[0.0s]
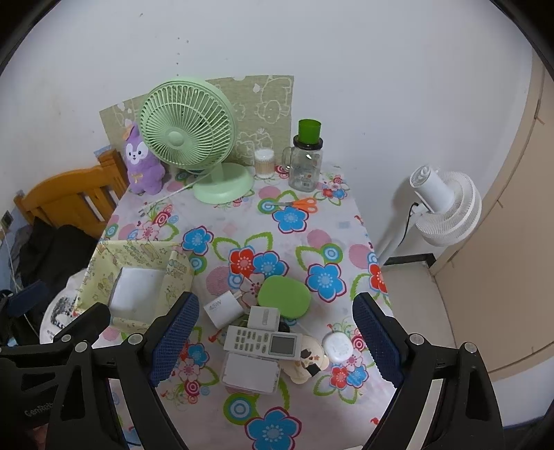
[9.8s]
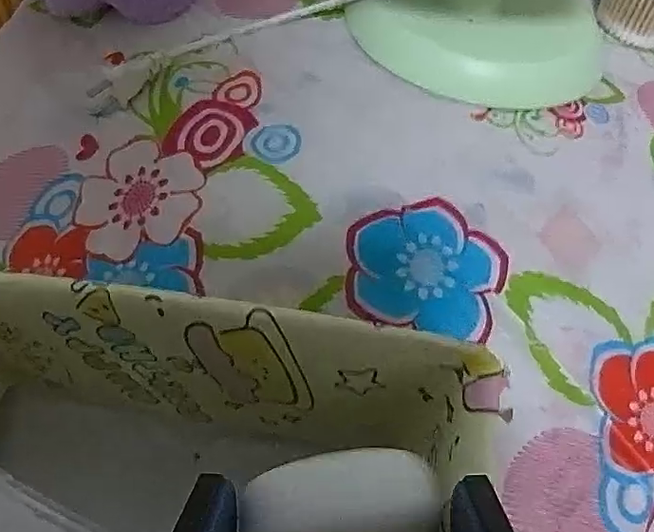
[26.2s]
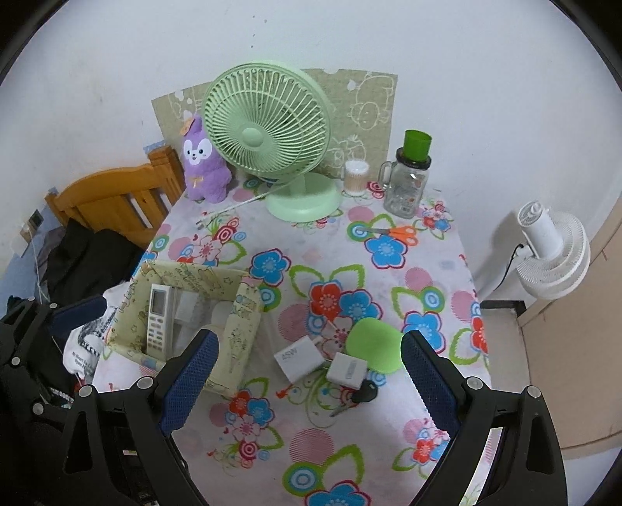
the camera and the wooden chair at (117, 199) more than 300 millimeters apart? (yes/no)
yes
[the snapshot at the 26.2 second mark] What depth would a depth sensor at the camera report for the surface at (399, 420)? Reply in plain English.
260 millimeters.
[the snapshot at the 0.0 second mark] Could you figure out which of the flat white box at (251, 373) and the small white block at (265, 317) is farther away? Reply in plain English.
The small white block lies farther out.
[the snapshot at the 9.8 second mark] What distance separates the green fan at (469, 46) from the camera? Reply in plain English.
Maybe 319 millimeters.
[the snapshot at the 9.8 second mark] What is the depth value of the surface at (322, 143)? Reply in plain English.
Roughly 302 millimeters from the viewpoint.
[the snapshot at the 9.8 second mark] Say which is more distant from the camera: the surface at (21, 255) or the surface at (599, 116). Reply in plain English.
The surface at (599, 116) is deeper.
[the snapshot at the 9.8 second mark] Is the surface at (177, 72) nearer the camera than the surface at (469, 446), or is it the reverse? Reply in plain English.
It's the surface at (469, 446).
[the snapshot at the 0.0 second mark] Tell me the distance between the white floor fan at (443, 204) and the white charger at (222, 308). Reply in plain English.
698 millimeters
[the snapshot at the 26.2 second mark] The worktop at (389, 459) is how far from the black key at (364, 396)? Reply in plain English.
About 104 millimeters.
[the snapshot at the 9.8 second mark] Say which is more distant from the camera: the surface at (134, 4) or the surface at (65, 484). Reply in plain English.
The surface at (134, 4), I'd say.
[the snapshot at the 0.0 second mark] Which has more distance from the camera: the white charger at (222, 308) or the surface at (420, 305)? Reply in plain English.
Farther: the surface at (420, 305)
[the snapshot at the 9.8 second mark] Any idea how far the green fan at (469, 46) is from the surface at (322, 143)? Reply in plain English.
I'd say 108 millimeters.
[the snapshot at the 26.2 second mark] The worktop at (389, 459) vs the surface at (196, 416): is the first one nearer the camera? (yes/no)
yes
